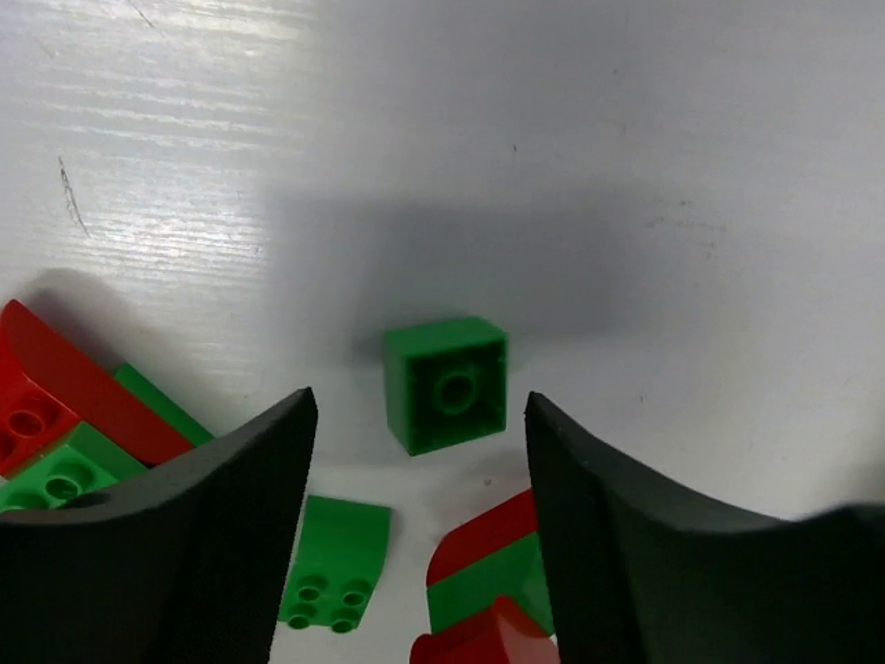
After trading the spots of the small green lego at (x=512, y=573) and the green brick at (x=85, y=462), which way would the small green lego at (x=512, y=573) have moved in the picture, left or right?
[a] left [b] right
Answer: a
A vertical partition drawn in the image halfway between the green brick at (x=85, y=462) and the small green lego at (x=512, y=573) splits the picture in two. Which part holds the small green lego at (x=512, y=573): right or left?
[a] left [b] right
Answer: b
